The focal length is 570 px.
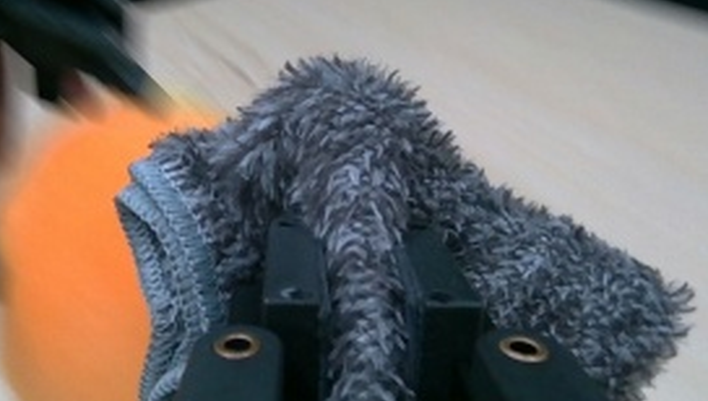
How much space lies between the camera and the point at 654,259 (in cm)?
26.3

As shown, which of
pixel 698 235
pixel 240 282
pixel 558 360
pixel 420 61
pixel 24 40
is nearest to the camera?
pixel 558 360

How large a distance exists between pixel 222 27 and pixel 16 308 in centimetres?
38.9

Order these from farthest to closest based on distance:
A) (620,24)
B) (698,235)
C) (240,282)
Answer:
(620,24) → (698,235) → (240,282)

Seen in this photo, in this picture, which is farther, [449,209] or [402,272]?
[449,209]

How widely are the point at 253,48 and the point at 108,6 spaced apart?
258 mm

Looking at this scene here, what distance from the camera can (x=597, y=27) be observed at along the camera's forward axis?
18.23 inches

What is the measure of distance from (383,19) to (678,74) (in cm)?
21.7

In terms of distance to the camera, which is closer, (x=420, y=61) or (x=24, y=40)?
(x=24, y=40)

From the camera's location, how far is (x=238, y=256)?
3.83 inches

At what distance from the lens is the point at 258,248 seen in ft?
0.323

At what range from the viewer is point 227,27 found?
1.569 ft

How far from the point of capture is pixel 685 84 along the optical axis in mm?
388

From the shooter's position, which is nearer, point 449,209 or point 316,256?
point 316,256

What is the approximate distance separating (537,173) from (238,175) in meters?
0.241

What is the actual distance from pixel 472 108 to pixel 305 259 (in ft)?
0.993

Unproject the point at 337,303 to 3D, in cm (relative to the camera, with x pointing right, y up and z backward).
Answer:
(-0.3, -1.5, -8.4)

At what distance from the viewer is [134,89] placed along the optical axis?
18.2 centimetres

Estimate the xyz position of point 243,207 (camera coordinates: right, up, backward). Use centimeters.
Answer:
(-2.0, -0.1, -10.2)

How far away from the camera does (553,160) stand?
1.056ft

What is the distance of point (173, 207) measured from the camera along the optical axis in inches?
3.92

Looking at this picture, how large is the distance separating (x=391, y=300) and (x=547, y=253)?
35 mm

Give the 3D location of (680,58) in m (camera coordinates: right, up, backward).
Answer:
(0.223, 0.097, -0.417)
